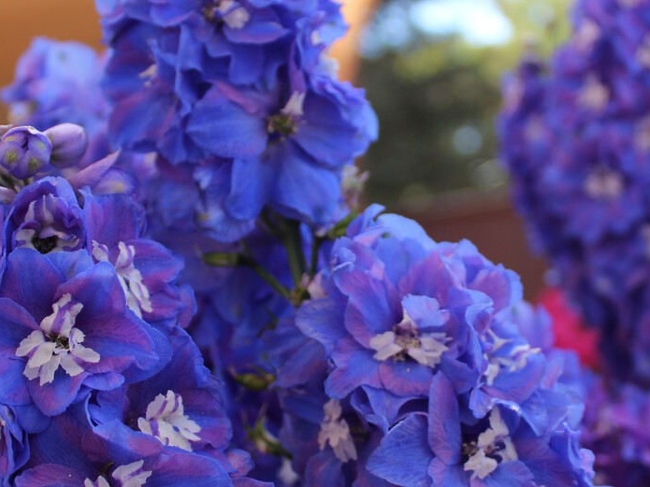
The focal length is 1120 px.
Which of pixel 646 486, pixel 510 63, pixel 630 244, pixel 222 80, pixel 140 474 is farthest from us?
pixel 510 63

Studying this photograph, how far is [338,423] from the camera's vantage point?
20.1 inches

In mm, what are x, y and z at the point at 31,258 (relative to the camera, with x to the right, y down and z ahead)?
(-115, 6, 445)

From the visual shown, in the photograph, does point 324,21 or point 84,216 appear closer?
point 84,216

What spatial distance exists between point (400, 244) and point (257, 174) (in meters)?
0.10

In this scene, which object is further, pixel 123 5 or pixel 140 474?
pixel 123 5

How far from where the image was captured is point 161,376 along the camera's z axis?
1.60 ft

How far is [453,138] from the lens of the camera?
10.0 m

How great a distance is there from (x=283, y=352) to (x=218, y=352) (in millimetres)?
75

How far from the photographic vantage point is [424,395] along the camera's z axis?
19.0 inches

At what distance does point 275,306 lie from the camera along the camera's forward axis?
602mm

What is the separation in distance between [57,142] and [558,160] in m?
0.62

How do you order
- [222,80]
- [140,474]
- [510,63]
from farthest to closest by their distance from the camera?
[510,63]
[222,80]
[140,474]

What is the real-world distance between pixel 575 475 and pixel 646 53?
612 millimetres

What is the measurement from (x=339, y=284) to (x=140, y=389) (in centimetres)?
10

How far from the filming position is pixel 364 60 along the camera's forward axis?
9.94 m

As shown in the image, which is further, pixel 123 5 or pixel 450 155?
pixel 450 155

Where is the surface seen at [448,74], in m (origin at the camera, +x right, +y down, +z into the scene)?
(1.11, -1.52, 9.96)

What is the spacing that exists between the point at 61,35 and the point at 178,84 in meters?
3.00

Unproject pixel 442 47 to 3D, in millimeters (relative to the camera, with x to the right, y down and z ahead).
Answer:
(1052, -1753, 9921)

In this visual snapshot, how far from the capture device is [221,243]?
0.59 meters

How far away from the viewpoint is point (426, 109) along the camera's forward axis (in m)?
9.99

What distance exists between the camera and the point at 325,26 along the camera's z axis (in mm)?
602
